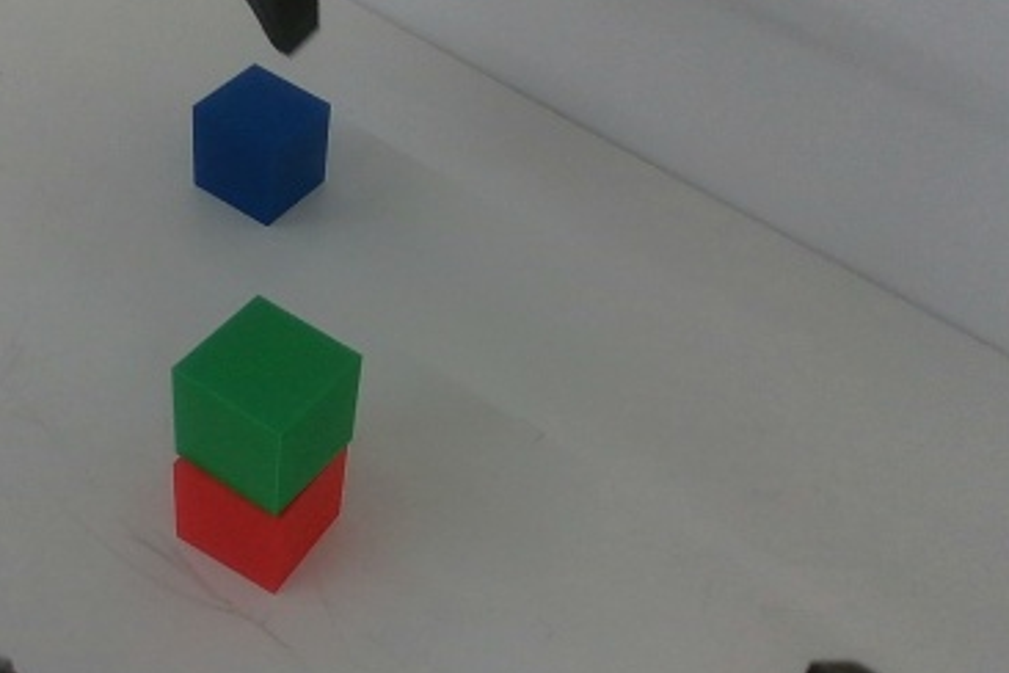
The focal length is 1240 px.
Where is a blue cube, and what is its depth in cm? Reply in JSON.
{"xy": [260, 122], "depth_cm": 63.2}
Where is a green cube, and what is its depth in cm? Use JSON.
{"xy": [268, 382], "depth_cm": 44.6}
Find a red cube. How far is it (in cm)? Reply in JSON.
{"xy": [255, 539], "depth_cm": 49.8}
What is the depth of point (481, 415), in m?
0.599
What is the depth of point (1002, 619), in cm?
55.3
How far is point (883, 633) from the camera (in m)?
0.542
